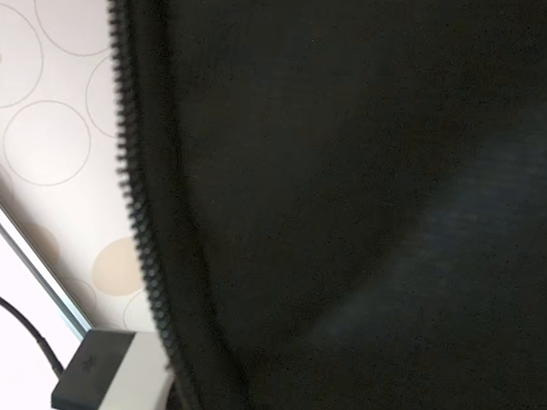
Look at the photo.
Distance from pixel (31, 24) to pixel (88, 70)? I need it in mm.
75
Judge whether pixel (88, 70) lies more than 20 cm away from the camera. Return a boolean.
True
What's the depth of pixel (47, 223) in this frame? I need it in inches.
19.8
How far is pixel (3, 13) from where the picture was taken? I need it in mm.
374
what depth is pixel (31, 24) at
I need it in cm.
39.4
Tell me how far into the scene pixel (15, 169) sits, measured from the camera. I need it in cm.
44.8
